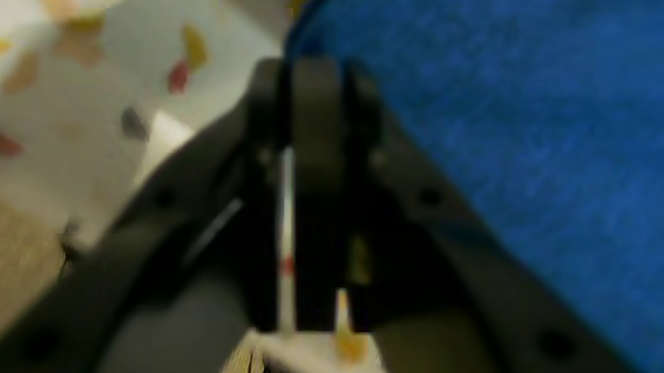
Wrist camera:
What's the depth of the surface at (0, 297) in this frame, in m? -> Roughly 1.008 meters.
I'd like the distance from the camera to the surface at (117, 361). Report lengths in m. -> Roughly 0.066 meters.
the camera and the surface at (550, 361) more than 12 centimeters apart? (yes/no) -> No.
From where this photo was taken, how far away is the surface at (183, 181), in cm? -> Roughly 9.0 centimeters.
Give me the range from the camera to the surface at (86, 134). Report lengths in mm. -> Roughly 171 millimeters.
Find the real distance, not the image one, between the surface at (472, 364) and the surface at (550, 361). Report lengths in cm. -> Roughly 1.0 centimeters.
